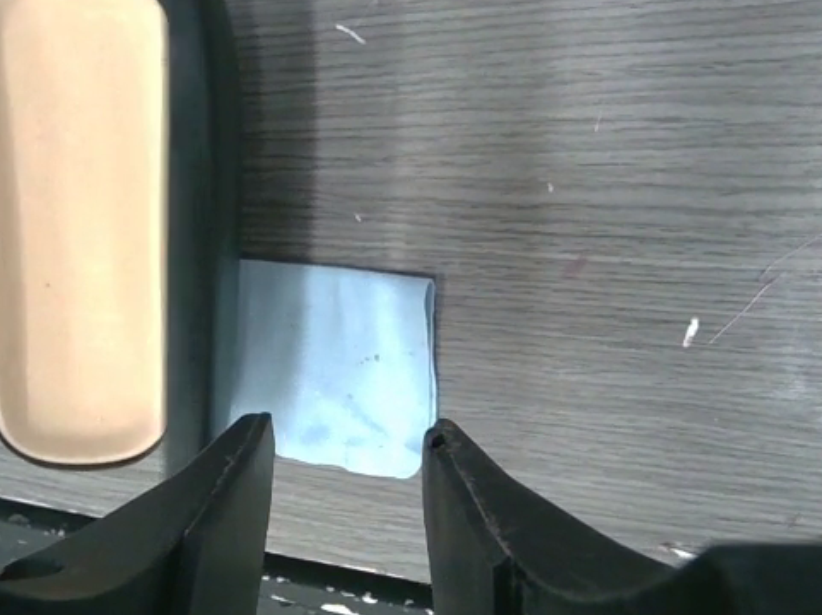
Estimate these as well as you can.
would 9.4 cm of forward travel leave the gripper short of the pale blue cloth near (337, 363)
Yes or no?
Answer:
no
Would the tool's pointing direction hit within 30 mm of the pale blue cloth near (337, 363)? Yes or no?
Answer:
no
